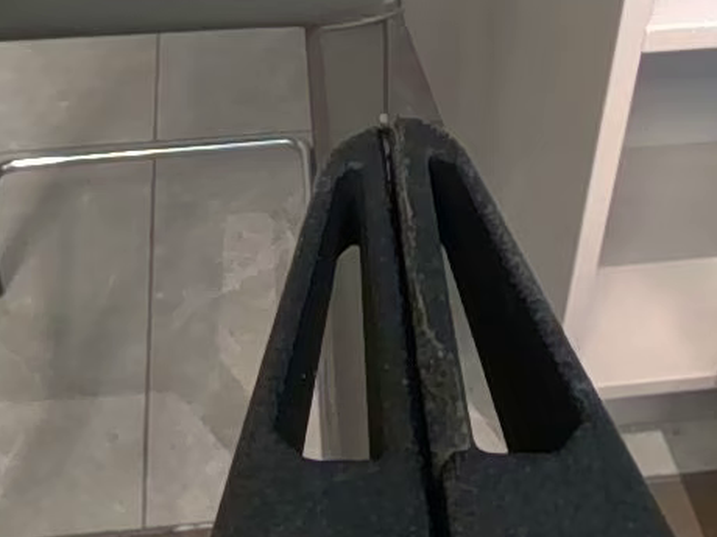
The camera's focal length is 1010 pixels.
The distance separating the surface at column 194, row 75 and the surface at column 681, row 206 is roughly 75 centimeters.
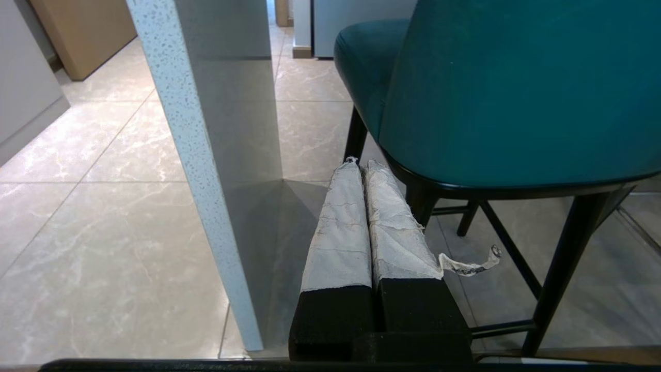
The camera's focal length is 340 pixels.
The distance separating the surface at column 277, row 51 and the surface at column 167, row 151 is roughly 112 centimeters.
